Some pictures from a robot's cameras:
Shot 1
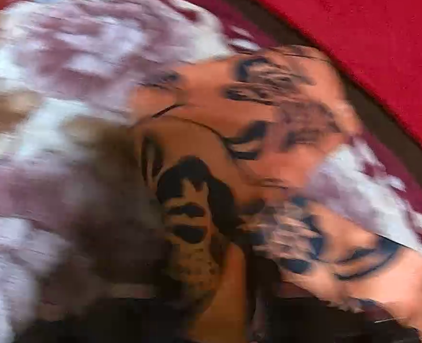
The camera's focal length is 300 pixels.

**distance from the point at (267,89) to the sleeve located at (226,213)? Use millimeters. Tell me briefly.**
I'd say 72 mm.

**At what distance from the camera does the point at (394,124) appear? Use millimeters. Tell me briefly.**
Roughly 272 mm from the viewpoint.

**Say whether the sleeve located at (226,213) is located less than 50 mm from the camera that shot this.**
nope

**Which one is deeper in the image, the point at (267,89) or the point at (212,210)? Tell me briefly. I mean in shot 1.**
The point at (267,89).

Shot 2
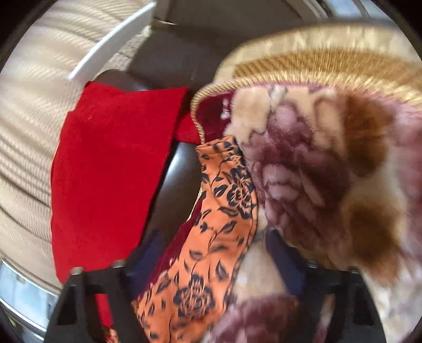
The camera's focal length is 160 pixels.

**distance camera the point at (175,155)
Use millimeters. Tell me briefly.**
Around 328 mm.

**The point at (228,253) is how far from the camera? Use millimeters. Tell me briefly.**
It's about 188 mm away.

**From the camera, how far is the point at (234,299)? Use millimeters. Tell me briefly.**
Roughly 142 mm.

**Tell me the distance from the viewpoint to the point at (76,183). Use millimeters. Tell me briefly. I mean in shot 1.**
The depth is 128 mm.

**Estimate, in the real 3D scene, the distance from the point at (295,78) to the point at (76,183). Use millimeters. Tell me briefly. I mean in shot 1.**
133 mm

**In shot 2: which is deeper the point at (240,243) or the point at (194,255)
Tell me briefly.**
The point at (194,255) is further.

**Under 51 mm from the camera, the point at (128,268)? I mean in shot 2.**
nope

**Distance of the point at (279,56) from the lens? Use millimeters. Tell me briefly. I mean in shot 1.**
About 171 mm.

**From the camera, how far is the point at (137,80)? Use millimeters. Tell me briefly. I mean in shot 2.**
358 mm, roughly.

